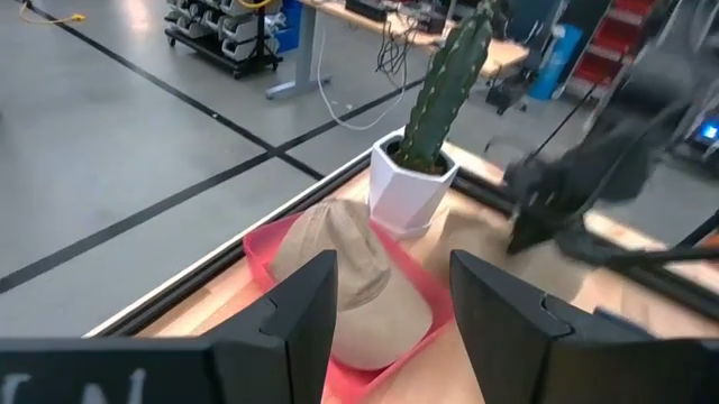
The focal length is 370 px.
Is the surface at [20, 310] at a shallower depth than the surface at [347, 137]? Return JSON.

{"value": true}

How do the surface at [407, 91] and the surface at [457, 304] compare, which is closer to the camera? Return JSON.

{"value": "surface at [457, 304]"}

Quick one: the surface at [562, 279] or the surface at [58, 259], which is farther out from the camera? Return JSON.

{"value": "surface at [58, 259]"}

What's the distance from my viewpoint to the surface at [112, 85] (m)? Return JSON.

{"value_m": 2.72}

